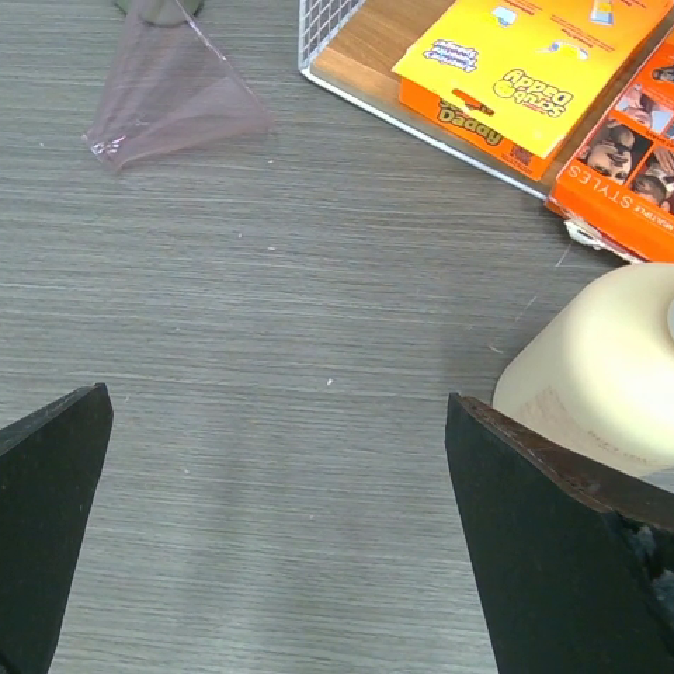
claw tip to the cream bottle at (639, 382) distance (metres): 0.144
